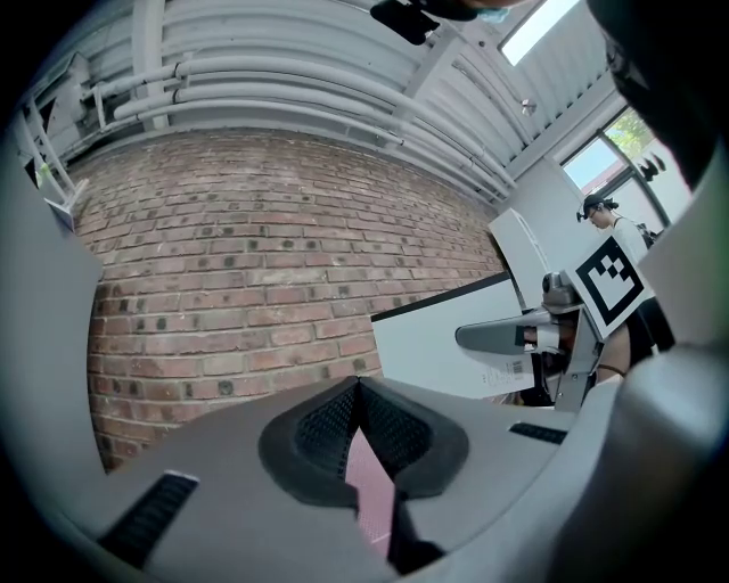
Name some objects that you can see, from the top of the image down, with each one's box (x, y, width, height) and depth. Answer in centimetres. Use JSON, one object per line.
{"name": "white pipe", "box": [66, 100, 431, 108], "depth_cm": 166.3}
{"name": "white cardboard box", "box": [372, 273, 161, 126], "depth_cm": 20.9}

